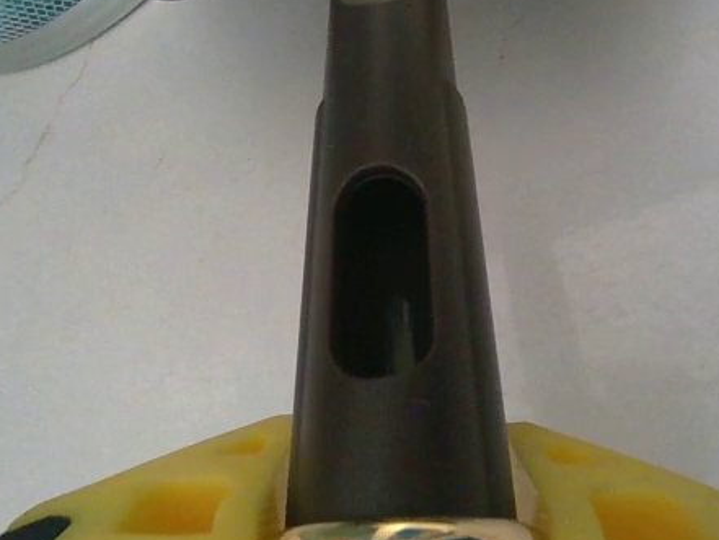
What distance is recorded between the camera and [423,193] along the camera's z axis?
0.264 feet

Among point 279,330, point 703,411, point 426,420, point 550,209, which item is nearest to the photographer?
point 426,420

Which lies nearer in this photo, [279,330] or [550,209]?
[550,209]

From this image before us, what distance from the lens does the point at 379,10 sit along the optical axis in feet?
0.316

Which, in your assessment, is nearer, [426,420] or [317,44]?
[426,420]

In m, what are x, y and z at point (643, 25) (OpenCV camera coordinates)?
(0.080, -0.069, 0.171)

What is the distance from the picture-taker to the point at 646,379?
0.501 feet

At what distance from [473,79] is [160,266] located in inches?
4.66

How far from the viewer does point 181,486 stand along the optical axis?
0.250 ft

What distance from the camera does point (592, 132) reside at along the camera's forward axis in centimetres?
17.0

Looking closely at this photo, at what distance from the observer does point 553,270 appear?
0.167m

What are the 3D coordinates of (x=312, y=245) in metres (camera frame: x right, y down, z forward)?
(-0.006, -0.003, 0.082)

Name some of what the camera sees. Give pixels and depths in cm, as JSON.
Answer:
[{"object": "brush", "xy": [396, 242], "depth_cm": 8.4}]

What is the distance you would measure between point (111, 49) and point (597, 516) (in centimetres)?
24.6

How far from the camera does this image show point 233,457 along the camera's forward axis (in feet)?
0.266

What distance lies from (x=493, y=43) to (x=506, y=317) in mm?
83

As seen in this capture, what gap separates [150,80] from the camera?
0.238 metres

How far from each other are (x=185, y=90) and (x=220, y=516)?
0.191 m
